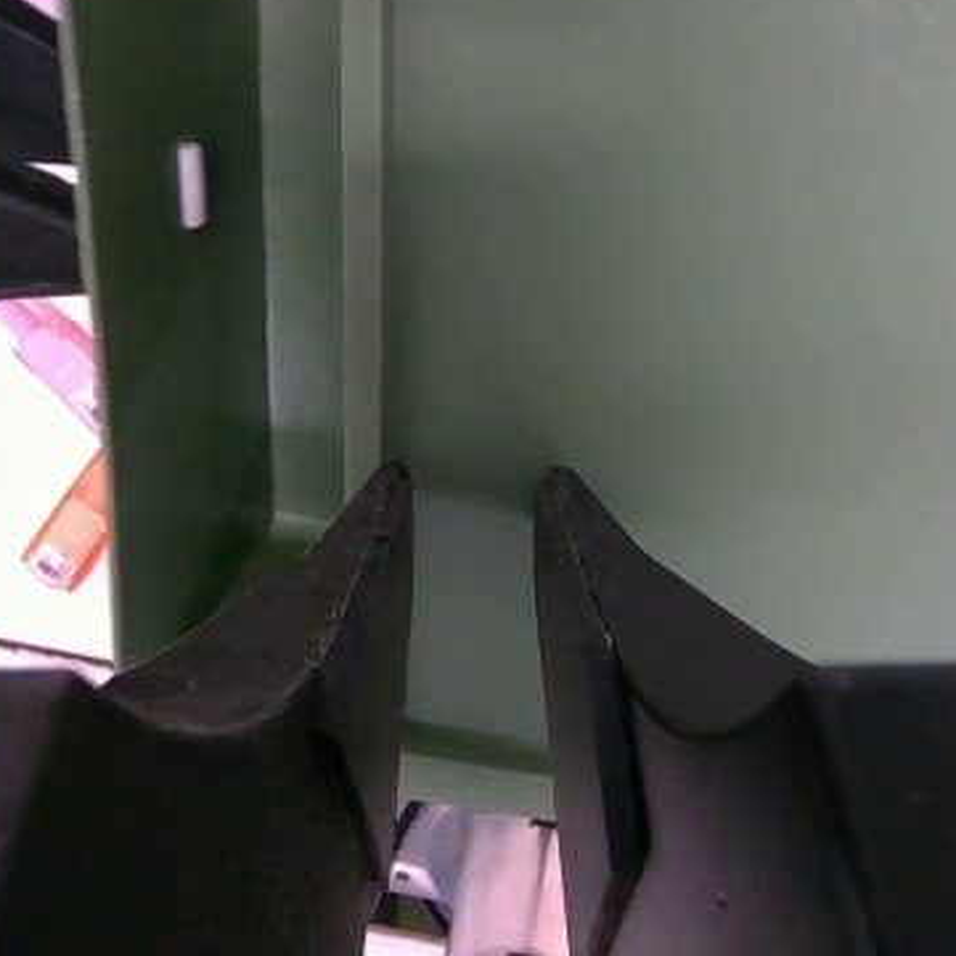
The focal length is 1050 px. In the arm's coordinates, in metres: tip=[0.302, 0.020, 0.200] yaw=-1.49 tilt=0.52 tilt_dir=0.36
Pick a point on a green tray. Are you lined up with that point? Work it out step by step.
Green tray: at (742, 101)
Where the gripper would land: (475, 479)
Offset right in the picture ≈ 0.034 m
Offset up in the picture ≈ 0.054 m
Picture right, in the arm's axes = (cos(yaw), sin(yaw)) = (cos(-1.49), sin(-1.49)) = (0.081, -0.997)
Picture up, in the arm's axes = (-sin(yaw), cos(yaw)) = (0.997, 0.081)
Move = offset right * picture right + offset up * picture up = 0.034 * (0.081, -0.997) + 0.054 * (0.997, 0.081) = (0.057, -0.030) m
Goal = tip + move = (0.302, 0.020) + (0.057, -0.030) = (0.359, -0.010) m
Distance to move = sqrt(0.057^2 + (-0.030)^2) = 0.064 m
Lined up (within 0.02 m)? 0.064 >= 0.02, so no
